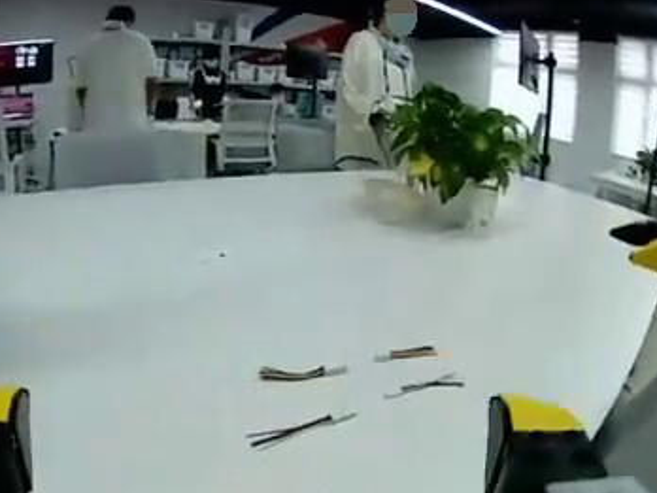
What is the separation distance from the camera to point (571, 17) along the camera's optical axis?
4.189 metres

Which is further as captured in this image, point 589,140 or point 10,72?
point 589,140

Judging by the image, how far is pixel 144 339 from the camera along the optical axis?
0.415m

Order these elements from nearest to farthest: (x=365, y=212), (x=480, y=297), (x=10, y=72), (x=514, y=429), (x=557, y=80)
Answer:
(x=514, y=429) < (x=480, y=297) < (x=365, y=212) < (x=10, y=72) < (x=557, y=80)

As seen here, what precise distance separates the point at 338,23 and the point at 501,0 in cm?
272.7

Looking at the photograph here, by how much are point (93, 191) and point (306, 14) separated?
5.870 meters

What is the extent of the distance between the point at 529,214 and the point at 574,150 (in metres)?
4.955

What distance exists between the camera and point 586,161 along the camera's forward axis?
15.635 ft

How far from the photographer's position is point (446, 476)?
0.927ft

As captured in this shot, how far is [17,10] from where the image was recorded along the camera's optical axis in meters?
3.410

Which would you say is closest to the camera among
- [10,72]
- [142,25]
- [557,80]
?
[10,72]

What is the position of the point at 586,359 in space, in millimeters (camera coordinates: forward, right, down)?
(440, 351, 156)

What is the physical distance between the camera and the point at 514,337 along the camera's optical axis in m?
0.495

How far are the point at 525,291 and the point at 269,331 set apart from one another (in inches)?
17.34

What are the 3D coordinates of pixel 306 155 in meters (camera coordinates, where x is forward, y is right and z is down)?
(3.170, -0.169, -0.730)

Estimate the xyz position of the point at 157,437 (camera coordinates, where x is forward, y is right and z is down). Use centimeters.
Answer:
(28.7, -13.7, 16.5)

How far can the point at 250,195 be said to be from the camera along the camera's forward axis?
106.0 cm

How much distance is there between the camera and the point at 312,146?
3154 mm

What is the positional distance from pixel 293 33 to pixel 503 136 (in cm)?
580.0

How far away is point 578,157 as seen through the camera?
191.34 inches

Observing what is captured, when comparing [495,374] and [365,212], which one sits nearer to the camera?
[495,374]

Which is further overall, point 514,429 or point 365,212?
point 365,212

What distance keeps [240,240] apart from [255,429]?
0.469m
